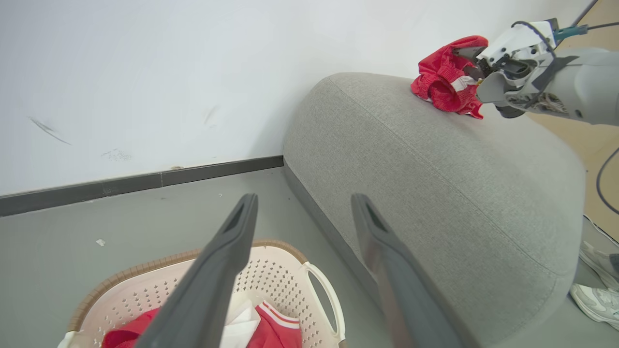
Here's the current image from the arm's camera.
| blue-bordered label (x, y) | not in frame |
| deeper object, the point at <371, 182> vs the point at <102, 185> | the point at <102, 185> |
